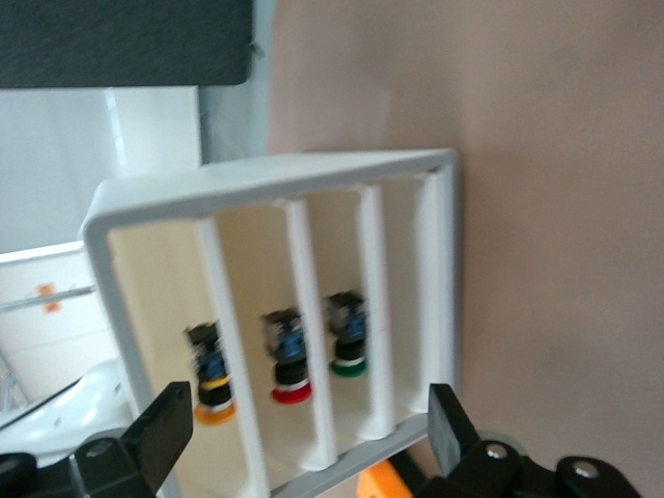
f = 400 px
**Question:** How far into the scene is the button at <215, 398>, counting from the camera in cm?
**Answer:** 33.3

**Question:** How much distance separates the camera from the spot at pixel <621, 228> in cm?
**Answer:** 25.4

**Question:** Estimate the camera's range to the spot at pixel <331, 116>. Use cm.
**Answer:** 53.4

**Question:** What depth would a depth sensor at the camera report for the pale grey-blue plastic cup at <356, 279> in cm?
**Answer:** Not visible.

